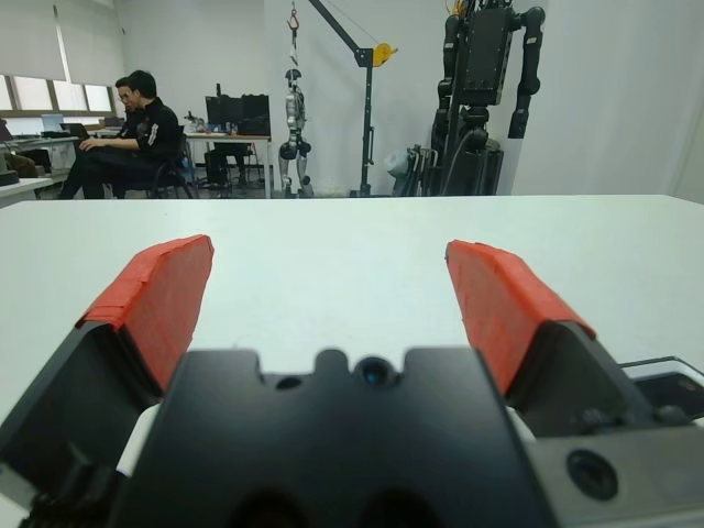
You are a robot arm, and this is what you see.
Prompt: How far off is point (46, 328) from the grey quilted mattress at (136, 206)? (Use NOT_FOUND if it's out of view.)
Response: NOT_FOUND

Prompt: How far do you reckon point (226, 48) is from point (319, 100)?
Response: 1.95 metres

